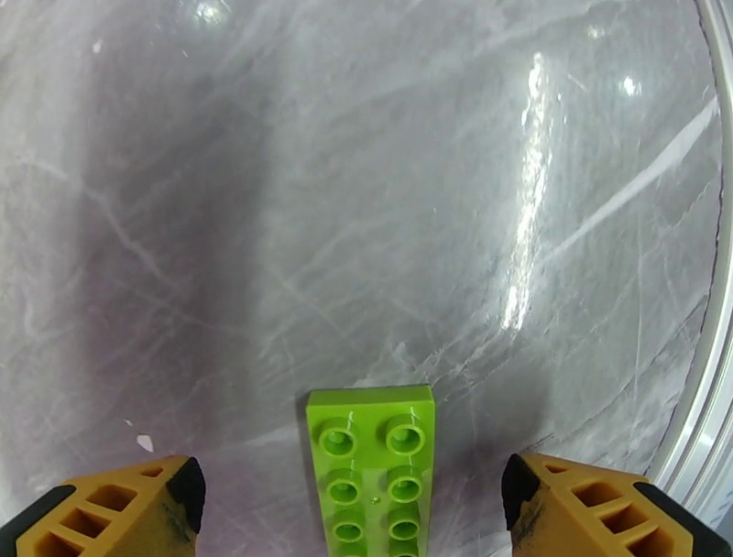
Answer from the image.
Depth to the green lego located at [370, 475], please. Roughly 9.1 cm.
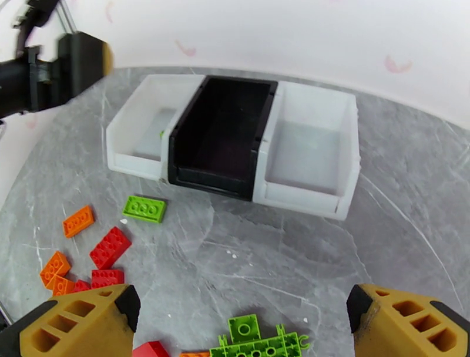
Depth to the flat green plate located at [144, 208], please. Roughly 33.9 cm.
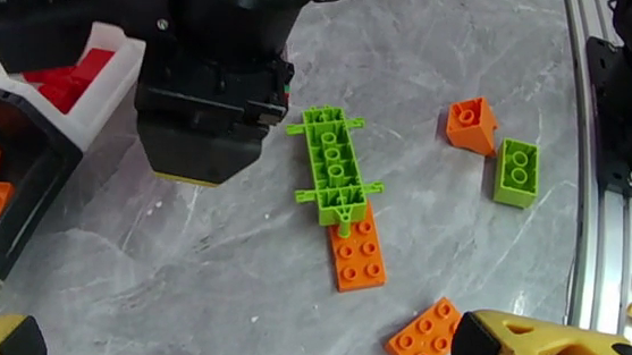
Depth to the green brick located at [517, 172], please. Roughly 31.7 cm.
